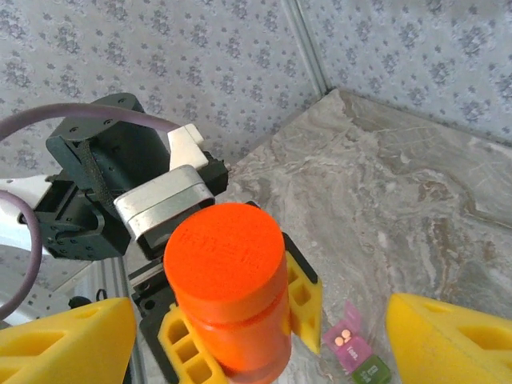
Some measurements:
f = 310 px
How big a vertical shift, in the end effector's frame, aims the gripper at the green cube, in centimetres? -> 27.6 down
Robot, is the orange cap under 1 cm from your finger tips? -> nope
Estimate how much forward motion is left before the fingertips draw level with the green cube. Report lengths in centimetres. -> 17.0
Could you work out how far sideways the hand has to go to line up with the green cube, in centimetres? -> 13.5 to the right
